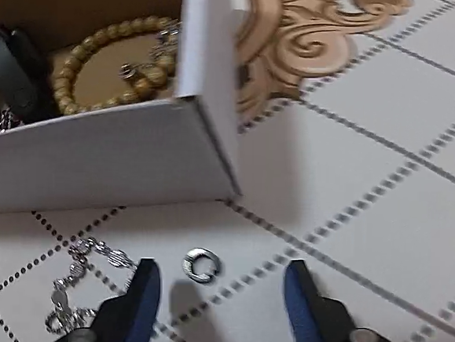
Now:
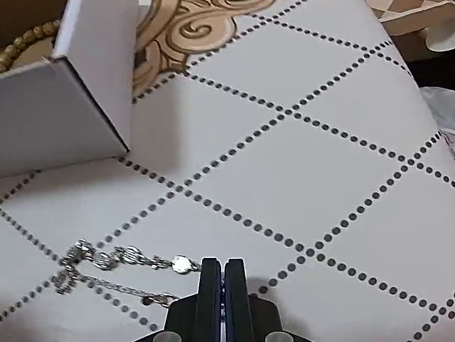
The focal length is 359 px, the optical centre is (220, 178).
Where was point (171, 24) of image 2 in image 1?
[276, 36]
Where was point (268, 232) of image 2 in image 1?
[395, 299]
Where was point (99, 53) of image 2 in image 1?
[219, 79]
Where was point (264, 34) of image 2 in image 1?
[385, 60]
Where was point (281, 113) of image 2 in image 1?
[410, 160]
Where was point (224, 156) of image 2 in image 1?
[352, 209]
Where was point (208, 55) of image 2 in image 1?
[326, 80]
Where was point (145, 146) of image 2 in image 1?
[258, 189]
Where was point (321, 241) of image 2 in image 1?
[447, 310]
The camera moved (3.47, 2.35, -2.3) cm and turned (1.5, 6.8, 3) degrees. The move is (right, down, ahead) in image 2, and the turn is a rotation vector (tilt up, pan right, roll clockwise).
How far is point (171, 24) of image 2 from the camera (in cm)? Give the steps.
In image 1: (276, 36)
Lens distortion: too large to triangulate
Depth by eye ≈ 20.5 cm
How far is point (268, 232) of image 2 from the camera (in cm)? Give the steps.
In image 1: (395, 299)
Lens distortion: too large to triangulate
Depth by eye ≈ 14.6 cm
